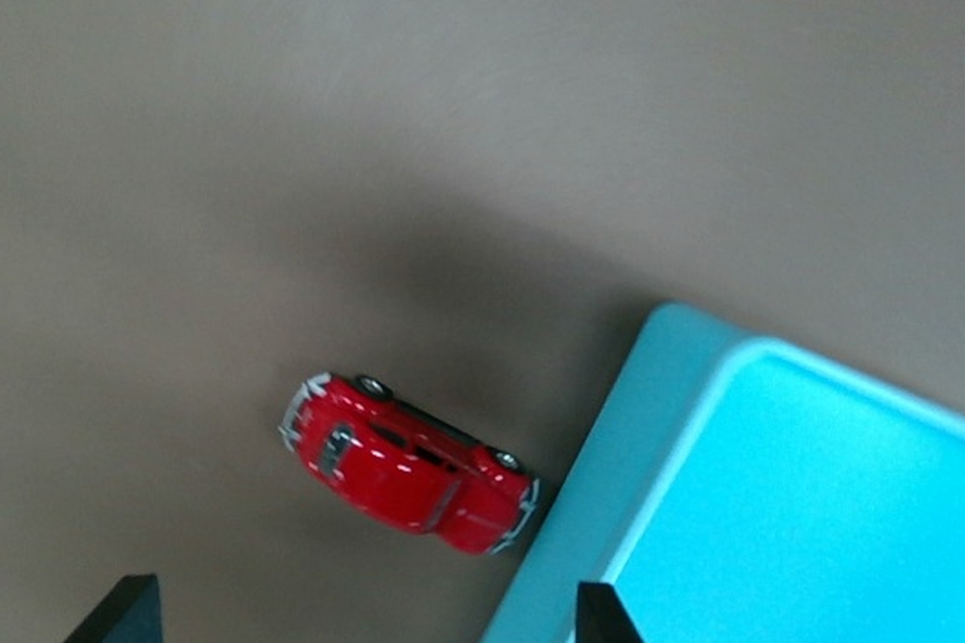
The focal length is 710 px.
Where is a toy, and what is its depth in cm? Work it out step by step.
Position in the image: (406, 466)
Endpoints: (291, 402), (520, 529)
Size in pixels = √((520 - 291)² + (529 - 402)²) = 262 px
Real size ≈ 11.6 cm
Distance = focal length × real size / size in pixels = 710 × 11.6 / 262 = 31.4 cm
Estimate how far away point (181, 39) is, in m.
0.28
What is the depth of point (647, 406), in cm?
25.8
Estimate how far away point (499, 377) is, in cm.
31.8
